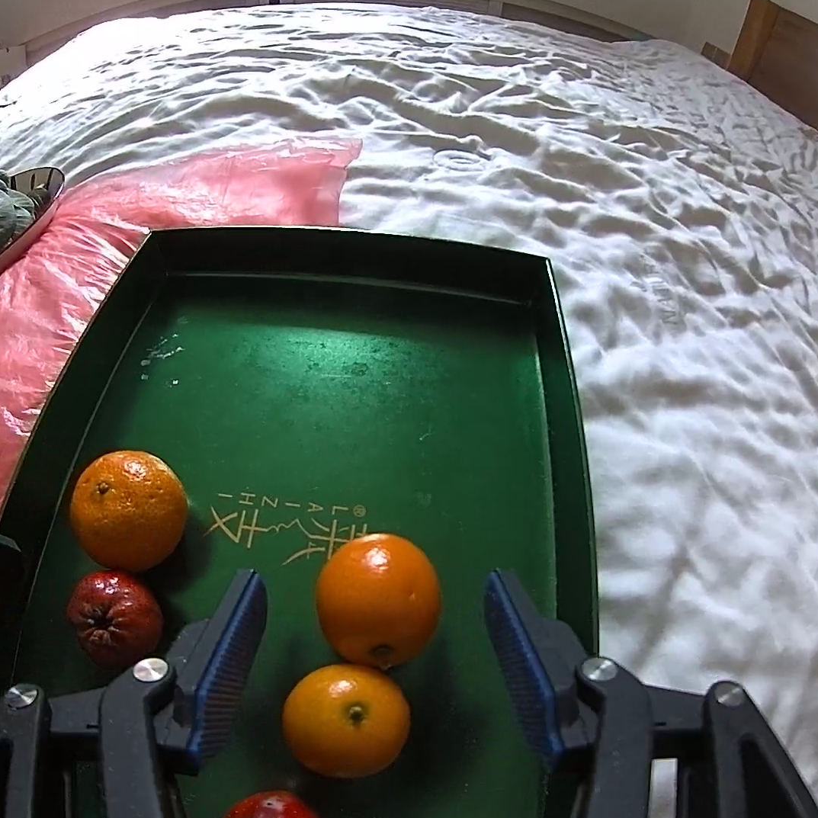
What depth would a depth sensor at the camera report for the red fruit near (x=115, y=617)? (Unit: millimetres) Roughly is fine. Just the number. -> 125
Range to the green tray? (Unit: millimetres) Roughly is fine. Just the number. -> 207
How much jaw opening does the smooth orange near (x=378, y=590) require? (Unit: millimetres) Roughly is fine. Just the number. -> 37
